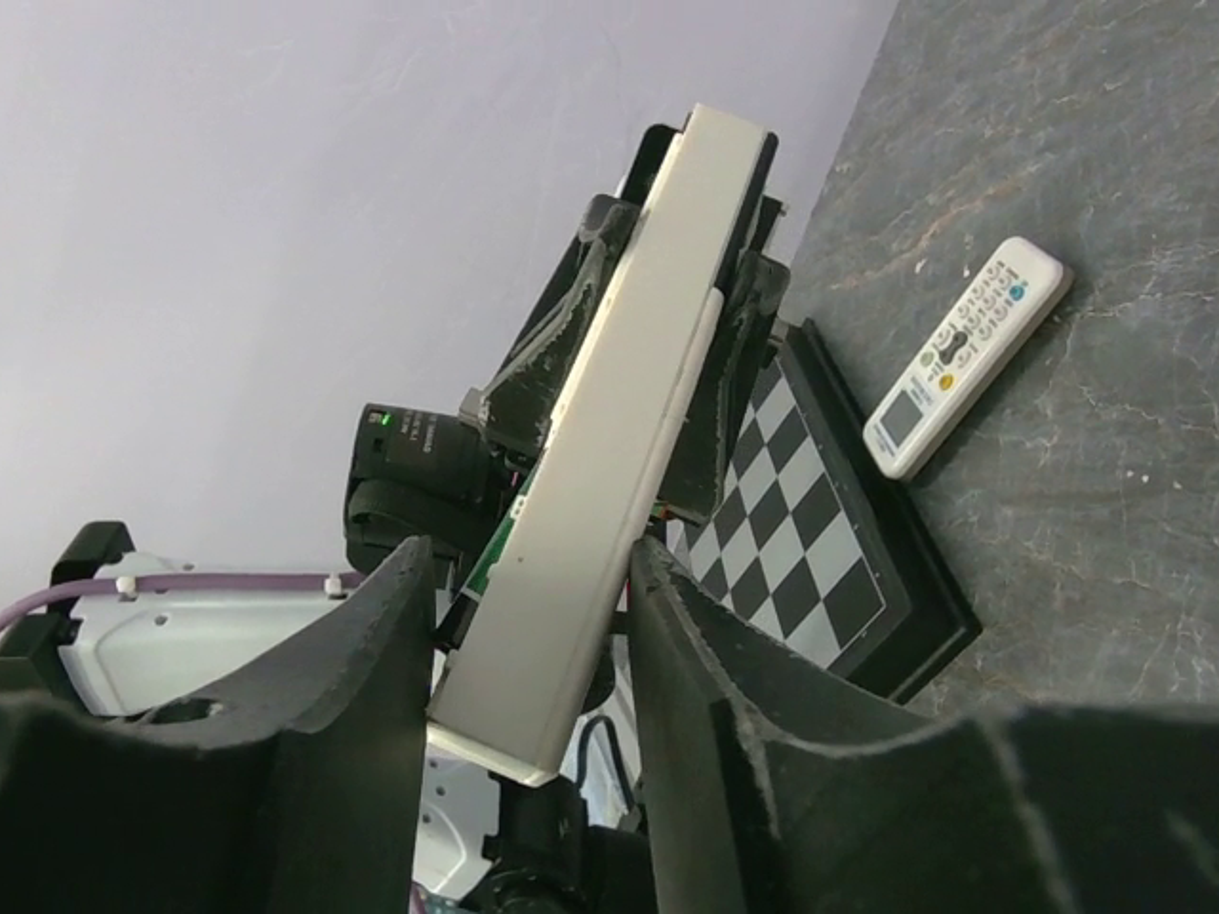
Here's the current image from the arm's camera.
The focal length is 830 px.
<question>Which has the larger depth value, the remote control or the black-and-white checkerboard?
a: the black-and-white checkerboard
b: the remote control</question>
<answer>a</answer>
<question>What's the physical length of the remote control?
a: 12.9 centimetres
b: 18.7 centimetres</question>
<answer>a</answer>
